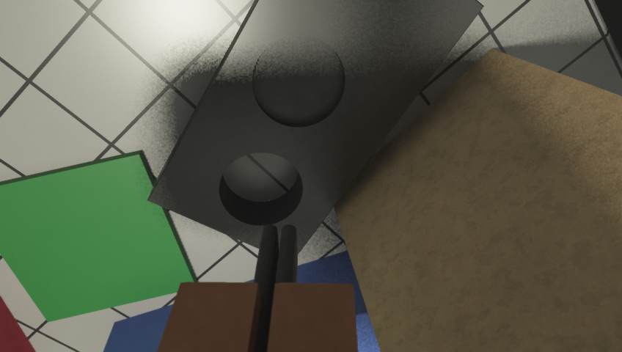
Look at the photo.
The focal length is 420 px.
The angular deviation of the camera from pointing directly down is 28°.
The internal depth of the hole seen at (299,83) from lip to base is 0.5 cm.
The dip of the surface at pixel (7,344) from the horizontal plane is 90°.
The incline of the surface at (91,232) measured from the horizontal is 0°.
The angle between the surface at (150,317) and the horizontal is 90°.
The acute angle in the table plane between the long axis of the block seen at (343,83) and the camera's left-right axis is 57°.
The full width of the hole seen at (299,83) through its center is 3.6 cm.
